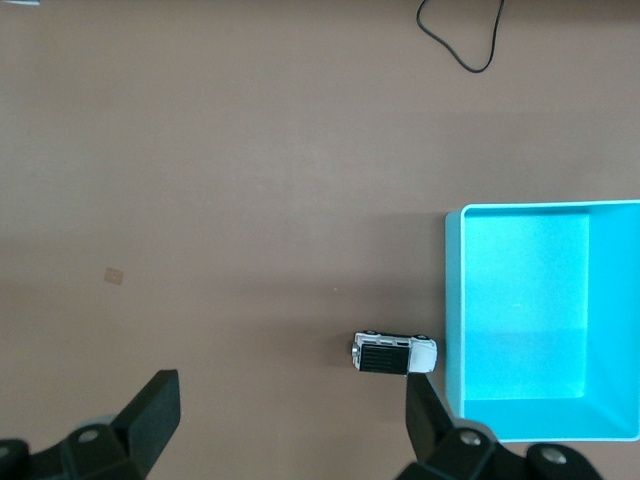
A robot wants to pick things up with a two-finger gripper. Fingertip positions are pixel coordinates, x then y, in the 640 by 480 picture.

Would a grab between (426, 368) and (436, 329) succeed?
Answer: No

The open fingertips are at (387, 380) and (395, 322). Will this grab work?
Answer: Yes

